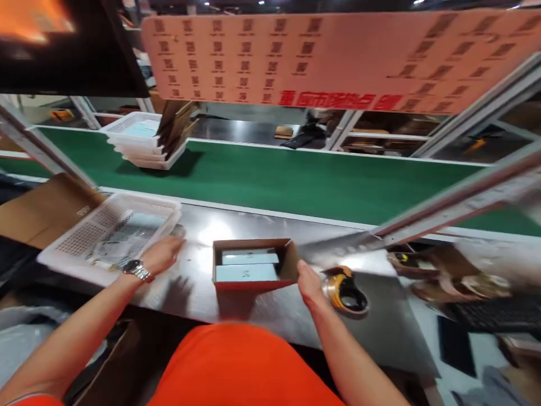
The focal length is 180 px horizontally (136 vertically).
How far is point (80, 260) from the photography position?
0.477m

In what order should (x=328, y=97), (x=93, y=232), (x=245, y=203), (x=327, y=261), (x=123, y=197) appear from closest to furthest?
(x=328, y=97), (x=93, y=232), (x=123, y=197), (x=327, y=261), (x=245, y=203)

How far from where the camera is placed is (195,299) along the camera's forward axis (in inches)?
23.09

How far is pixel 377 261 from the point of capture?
35.63 inches

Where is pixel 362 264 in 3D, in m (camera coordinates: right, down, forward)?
(0.362, 0.337, 0.881)

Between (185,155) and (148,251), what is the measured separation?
1048mm

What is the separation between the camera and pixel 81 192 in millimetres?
524

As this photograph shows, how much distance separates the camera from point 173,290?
1.865 feet

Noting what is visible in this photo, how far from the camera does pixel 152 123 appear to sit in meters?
0.939

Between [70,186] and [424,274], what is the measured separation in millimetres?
1499

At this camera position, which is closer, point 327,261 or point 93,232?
point 93,232

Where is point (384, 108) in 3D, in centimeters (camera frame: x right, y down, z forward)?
(21.3, -24.7, 42.1)

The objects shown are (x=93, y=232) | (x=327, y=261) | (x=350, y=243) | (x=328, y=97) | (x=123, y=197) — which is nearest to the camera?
(x=328, y=97)

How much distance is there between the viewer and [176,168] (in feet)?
3.704

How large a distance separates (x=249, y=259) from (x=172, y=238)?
0.863 feet

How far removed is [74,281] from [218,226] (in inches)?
28.10

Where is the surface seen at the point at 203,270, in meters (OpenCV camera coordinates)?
(-0.261, 0.350, 0.649)

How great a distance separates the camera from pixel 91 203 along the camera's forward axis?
1.787ft

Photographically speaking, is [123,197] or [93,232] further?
[123,197]

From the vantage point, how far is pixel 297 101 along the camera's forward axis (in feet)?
1.278

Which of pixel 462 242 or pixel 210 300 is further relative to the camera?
pixel 462 242

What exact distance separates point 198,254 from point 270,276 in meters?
0.306

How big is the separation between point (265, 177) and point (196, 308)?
42.01 inches
